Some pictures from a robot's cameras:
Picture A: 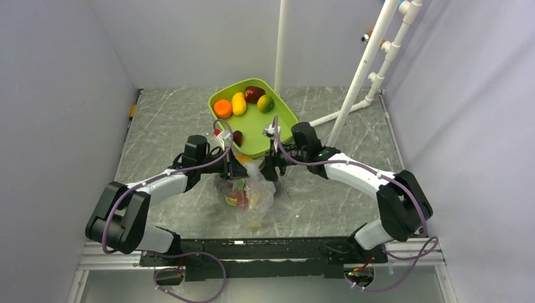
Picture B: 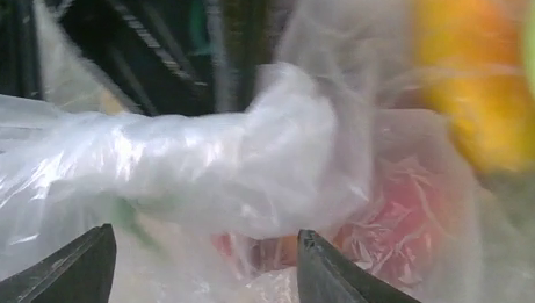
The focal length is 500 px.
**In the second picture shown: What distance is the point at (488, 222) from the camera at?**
255 mm

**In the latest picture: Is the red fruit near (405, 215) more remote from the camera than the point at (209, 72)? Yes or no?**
yes

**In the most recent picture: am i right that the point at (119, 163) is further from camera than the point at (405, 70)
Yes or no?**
no

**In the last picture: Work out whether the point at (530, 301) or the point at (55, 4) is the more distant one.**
the point at (530, 301)

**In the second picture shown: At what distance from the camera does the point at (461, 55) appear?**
235 mm

